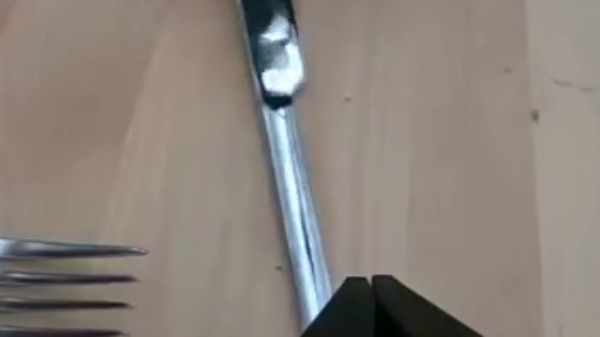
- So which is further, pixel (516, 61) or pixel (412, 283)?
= pixel (516, 61)
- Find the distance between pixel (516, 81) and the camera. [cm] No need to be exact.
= 21
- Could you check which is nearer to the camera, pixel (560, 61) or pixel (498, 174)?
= pixel (498, 174)
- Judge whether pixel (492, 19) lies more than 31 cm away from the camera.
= no
